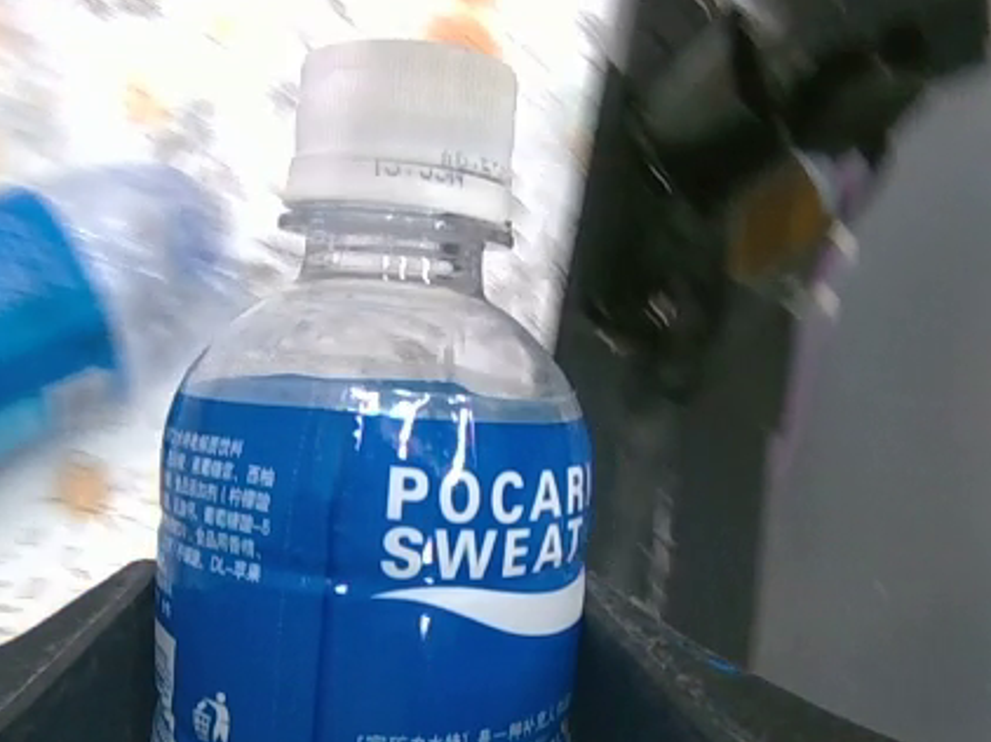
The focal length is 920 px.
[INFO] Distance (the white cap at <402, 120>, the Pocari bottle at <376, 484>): 5 cm
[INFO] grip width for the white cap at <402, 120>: 2 cm
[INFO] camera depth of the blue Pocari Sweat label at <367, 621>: 10 cm
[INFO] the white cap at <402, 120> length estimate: 3 cm
